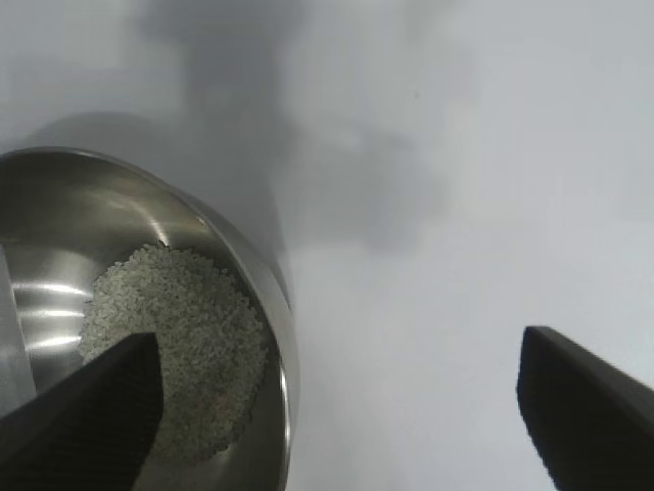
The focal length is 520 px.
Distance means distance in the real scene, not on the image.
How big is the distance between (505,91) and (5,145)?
0.939 ft

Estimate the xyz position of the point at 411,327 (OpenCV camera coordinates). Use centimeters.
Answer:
(4.1, 4.8, 26.8)

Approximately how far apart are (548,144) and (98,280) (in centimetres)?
24.5

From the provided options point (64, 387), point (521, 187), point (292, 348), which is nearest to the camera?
point (64, 387)

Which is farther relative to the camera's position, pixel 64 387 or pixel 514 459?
pixel 514 459

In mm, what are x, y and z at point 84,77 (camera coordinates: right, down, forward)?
(-142, -90, 305)

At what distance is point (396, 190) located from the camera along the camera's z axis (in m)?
0.27

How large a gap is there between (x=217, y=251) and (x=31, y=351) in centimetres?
11.3

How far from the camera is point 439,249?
0.26m

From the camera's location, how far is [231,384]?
27.4 cm

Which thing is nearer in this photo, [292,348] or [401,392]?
[292,348]

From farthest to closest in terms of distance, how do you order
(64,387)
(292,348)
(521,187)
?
1. (521,187)
2. (292,348)
3. (64,387)

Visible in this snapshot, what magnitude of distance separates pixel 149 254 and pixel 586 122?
232 millimetres

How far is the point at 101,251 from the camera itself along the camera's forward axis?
0.28m

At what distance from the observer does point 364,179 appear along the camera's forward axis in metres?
0.27

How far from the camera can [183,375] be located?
0.28 metres

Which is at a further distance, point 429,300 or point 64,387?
point 429,300

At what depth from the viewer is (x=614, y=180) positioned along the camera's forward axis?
0.25 meters

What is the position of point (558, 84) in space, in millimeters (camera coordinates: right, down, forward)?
(109, -71, 252)

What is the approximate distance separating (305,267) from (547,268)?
12.1 cm

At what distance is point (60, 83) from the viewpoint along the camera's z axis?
1.011 ft

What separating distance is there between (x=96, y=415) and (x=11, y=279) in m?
0.21

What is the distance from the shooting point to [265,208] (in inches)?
11.15
